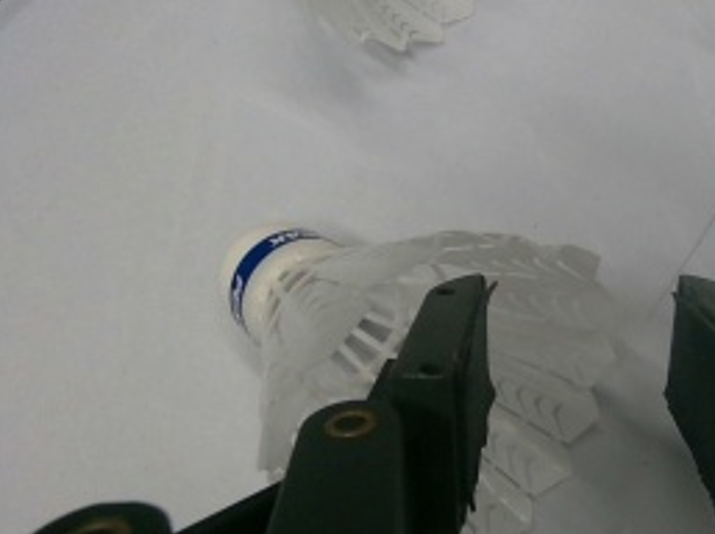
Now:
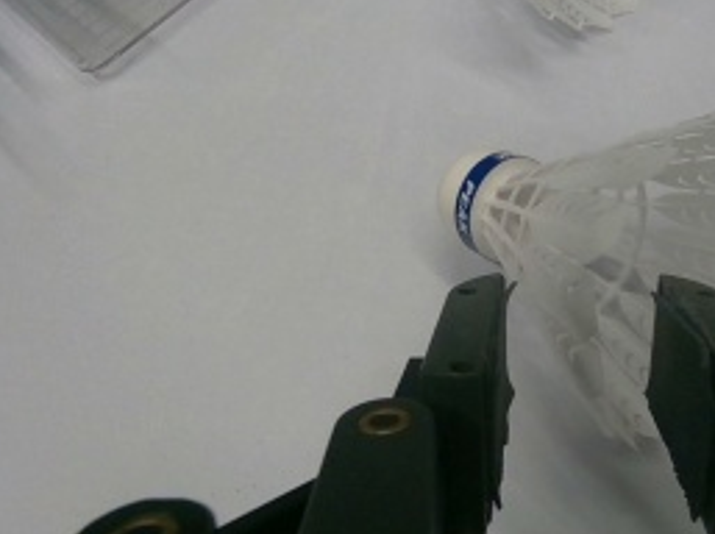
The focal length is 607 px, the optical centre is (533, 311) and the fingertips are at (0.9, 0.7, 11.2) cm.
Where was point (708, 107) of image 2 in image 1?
[545, 136]
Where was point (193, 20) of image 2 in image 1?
out of view
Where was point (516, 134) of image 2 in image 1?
[333, 183]
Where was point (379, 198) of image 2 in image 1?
[186, 268]
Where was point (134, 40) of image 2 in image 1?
out of view
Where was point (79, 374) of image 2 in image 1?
out of view
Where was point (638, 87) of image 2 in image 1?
[469, 115]
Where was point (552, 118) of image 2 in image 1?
[374, 159]
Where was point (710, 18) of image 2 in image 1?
[552, 22]
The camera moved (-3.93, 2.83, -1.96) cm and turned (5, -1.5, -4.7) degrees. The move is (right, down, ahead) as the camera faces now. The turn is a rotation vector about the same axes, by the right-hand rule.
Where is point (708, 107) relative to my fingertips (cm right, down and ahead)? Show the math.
Same point in image 1: (545, 136)
Lens distortion: small
Corrected for the turn = (545, 136) rotated by (-5, 1.5, 4.7) degrees = (572, 194)
Shift in x = 572 - 708 = -136 px
Pixels from centre = 572 - 533 = 39 px
Depth = (focal length * move right - pixels from centre * move ahead) / shift = (607 * (-3.93) - 39 * (-1.96)) / (-136) = (-2385.51 - (-76.44)) / (-136) = -2309.07 / (-136) = 17.0 cm
Right of the camera = (x - centre x) * depth / focal length = (708 - 533) * 17.0 / 607 = 4.9 cm
Down from the camera = (y - centre y) * depth / focal length = (107 - 311) * 17.0 / 607 = -5.7 cm
From the fingertips = (right, down, depth) - fingertips = (4.9, -5.7, 17.0) - (0.9, 0.7, 11.2) = (4.0, -6.4, 5.8) cm
Between the fingers? no
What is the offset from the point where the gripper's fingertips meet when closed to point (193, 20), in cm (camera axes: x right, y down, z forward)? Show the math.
Same point in image 1: out of view, so can't triangulate
Depth: about 23.3 cm
Right of the camera: about -13.2 cm
Down from the camera: about -11.3 cm
From the fingertips = (right, down, depth) - fingertips = (-13.2, -11.3, 23.3) - (0.9, 0.7, 11.2) = (-14.1, -12.0, 12.1) cm
Between the fingers? no
